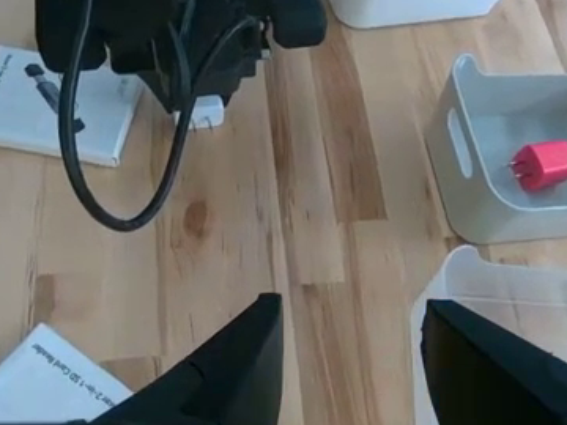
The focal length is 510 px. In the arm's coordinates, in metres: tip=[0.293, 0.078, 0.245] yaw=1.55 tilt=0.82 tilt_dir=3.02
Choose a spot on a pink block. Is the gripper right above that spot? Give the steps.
Pink block: at (545, 166)
Going straight down, the gripper lands at: (283, 420)
Offset right in the picture ≈ 0.213 m
Offset up in the picture ≈ 0.200 m
Picture right, in the arm's axes = (cos(yaw), sin(yaw)) = (cos(1.55), sin(1.55)) = (0.021, 1.000)
Picture up, in the arm's axes = (-sin(yaw), cos(yaw)) = (-1.000, 0.021)
Move = offset right · picture right + offset up · picture up = 0.213 · (0.021, 1.000) + 0.200 · (-1.000, 0.021) = (-0.196, 0.217) m
Target = tip + move = (0.293, 0.078) + (-0.196, 0.217) = (0.097, 0.295) m
Distance to move = √((-0.196)² + 0.217²) = 0.292 m
Lined up (within 0.02 m)? 0.292 ≥ 0.02, so no
